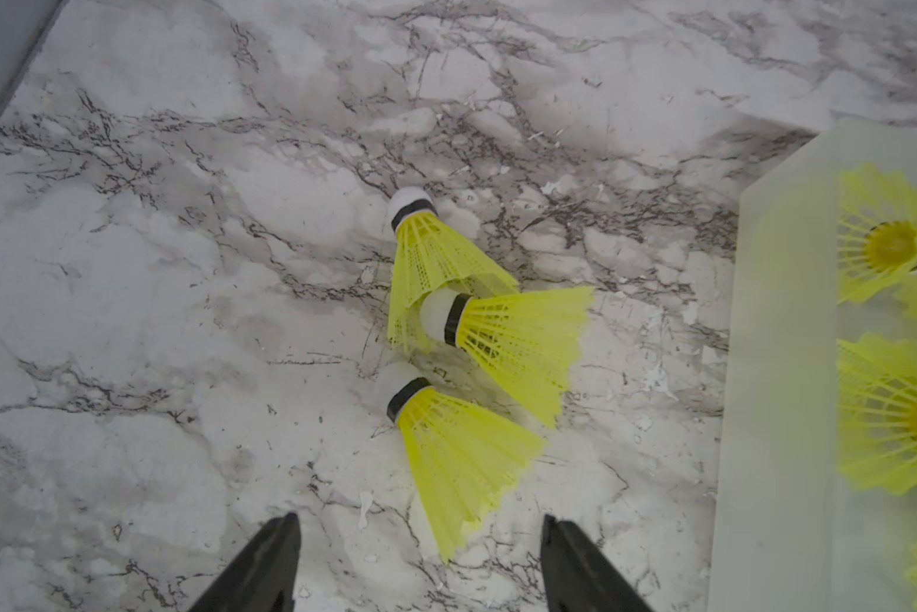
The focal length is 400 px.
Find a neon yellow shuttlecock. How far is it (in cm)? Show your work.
Pixel: (884, 231)
Opposite edges: (885, 174), (885, 287)
Apparent size = 287 - 174 = 113 px
True size ≈ 4.9 cm
Depth = focal length · true size / apparent size = 400 · 4.9 / 113 = 17.3 cm
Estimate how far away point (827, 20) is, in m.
0.264
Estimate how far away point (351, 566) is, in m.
0.186
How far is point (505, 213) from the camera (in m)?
0.228
